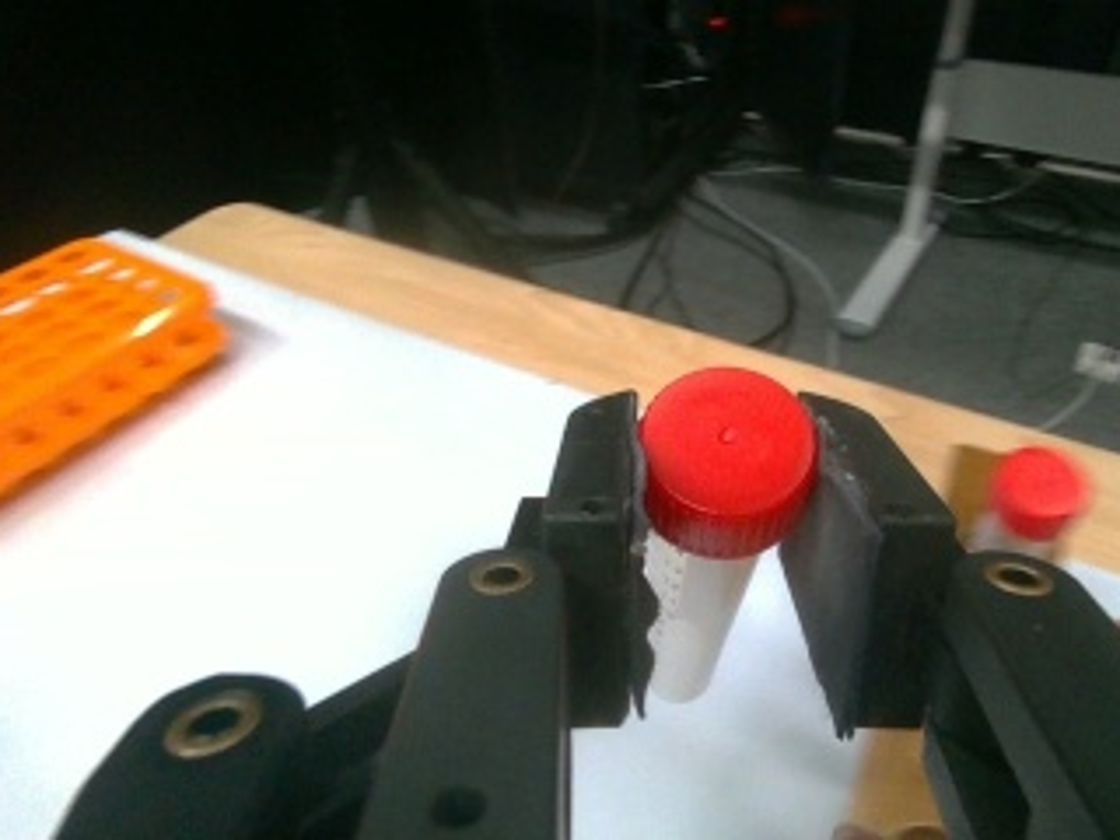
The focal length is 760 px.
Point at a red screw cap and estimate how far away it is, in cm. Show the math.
Position in the image: (726, 425)
Endpoints: (649, 463), (813, 463)
Apparent size = 813 - 649 = 164 px
Actual size: about 1.7 cm
Distance = focal length * actual size / apparent size = 760 * 1.7 / 164 = 7.9 cm
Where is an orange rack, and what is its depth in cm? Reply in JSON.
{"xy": [36, 358], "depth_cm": 37.0}
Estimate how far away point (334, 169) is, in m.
1.508
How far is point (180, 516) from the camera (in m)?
0.355
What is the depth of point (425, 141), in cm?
155.1
